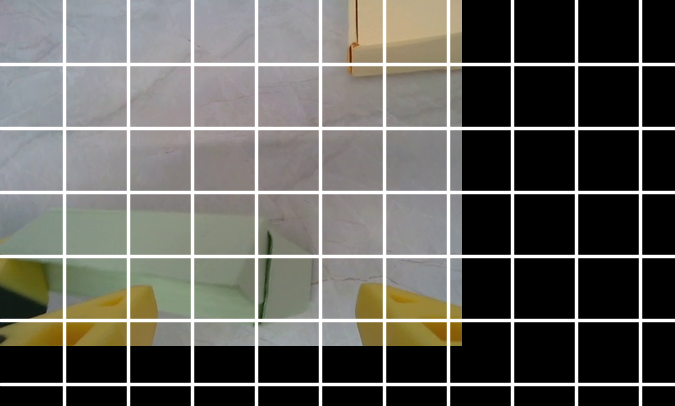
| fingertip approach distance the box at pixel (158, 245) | 46 mm. |
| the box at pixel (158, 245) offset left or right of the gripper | Left 43 mm. |
